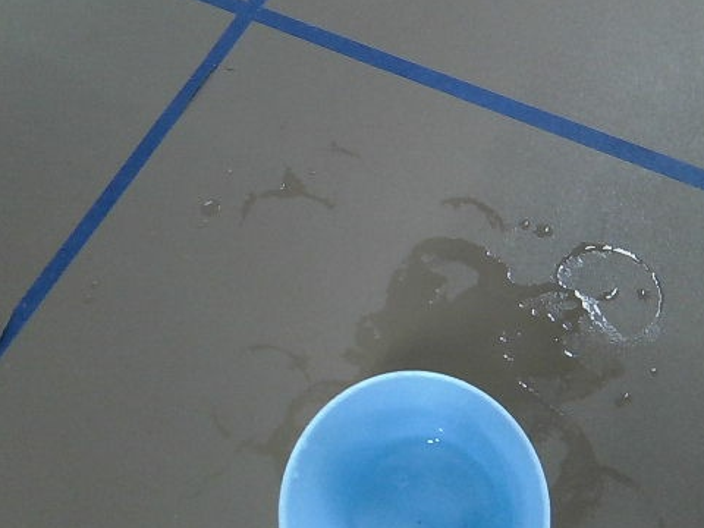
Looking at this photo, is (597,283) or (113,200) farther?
(113,200)

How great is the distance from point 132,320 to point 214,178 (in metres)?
0.080

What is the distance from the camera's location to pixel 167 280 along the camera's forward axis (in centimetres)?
32.2

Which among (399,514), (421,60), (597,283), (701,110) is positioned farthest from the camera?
(421,60)

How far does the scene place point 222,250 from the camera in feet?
1.065

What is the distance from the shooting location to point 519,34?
34.8 cm

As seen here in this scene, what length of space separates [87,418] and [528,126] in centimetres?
24.5

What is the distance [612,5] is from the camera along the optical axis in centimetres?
34.7

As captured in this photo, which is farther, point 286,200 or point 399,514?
point 286,200

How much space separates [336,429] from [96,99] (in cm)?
24.4

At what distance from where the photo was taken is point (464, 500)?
25.7cm

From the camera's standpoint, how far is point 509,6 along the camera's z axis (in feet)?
1.165

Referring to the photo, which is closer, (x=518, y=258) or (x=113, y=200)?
(x=518, y=258)

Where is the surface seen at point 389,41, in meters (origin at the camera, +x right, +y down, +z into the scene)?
(0.020, -0.117, 0.357)

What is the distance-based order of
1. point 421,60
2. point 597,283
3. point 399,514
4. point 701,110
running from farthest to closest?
point 421,60, point 701,110, point 597,283, point 399,514

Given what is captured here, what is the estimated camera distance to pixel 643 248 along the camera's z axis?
29.7 cm

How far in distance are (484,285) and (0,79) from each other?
290 mm

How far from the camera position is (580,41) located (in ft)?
1.120

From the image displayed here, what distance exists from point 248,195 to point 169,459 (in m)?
0.128

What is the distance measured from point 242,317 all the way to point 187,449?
6.2 cm

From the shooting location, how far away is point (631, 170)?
1.021 ft

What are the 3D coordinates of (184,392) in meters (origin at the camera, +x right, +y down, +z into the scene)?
(-0.074, 0.057, 0.301)

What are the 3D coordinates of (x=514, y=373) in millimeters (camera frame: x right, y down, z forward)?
(69, 46, 284)
